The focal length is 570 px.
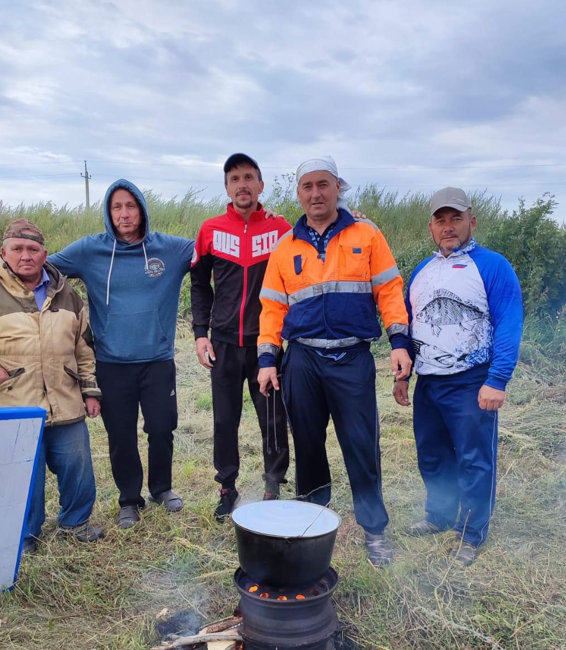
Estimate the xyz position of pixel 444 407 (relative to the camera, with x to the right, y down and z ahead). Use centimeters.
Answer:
(89, 46, 319)

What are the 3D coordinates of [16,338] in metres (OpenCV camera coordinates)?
(-1.49, 0.08, 3.18)

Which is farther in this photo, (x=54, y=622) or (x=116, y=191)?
(x=116, y=191)

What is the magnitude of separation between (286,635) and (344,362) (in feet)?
4.31

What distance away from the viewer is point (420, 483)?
172 inches

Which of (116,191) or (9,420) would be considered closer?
(9,420)

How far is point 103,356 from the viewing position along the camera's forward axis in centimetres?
360

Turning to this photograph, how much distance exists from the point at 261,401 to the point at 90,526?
1334 mm

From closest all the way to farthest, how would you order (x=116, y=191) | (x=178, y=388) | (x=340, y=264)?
(x=340, y=264)
(x=116, y=191)
(x=178, y=388)

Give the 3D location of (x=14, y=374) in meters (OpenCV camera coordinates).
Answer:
(-1.50, 0.27, 3.17)

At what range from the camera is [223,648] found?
2.48m

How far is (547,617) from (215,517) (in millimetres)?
1977

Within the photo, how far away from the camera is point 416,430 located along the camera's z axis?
3.45 metres

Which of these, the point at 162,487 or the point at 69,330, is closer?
the point at 69,330

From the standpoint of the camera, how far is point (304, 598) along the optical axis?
234 centimetres

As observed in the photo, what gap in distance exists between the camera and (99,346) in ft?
11.8

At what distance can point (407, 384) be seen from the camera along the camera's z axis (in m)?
3.23

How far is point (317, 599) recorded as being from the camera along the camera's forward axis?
2339 millimetres

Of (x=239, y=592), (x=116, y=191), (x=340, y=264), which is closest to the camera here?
(x=239, y=592)

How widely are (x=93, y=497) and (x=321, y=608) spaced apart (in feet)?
5.92

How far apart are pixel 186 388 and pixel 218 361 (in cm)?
376

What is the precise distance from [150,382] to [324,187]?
5.43 feet

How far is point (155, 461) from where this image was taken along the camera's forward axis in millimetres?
3889
